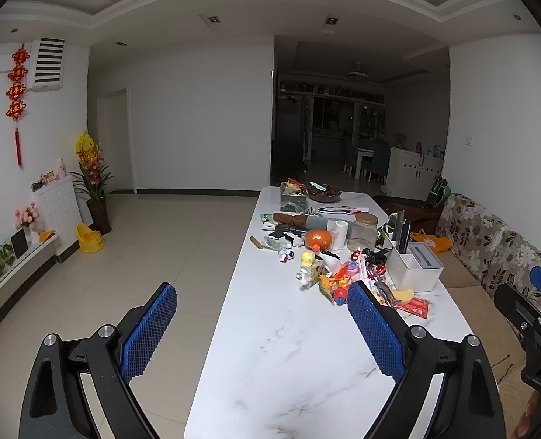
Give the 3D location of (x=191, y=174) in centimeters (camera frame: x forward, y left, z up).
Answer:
(317.3, 116.3, 66.9)

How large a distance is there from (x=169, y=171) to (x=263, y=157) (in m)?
1.440

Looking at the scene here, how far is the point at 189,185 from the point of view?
10.637 feet

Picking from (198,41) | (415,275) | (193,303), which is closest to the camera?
(415,275)

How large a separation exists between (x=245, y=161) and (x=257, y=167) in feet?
0.626

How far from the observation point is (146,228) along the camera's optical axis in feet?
7.681

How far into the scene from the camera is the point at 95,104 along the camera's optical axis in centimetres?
265.0

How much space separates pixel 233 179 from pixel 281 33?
2.232 m

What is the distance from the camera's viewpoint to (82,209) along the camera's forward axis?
76.38 inches

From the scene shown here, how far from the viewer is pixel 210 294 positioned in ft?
4.859

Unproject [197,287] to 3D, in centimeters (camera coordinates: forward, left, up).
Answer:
(154.1, 53.4, -49.5)

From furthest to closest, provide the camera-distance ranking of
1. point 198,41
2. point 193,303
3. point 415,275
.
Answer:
1. point 198,41
2. point 193,303
3. point 415,275

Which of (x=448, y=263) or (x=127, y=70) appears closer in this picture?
(x=448, y=263)

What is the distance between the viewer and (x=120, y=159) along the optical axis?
3.084 metres

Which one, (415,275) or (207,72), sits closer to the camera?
(415,275)

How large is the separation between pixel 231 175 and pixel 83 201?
2.056 m

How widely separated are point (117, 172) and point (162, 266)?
252.9cm

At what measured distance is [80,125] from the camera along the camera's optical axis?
1.762 m

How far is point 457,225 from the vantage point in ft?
4.655

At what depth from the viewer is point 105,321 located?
1140mm

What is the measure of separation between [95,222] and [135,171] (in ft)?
4.431

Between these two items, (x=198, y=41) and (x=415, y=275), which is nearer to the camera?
(x=415, y=275)

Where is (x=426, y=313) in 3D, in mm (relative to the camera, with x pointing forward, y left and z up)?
(500, -455, -266)
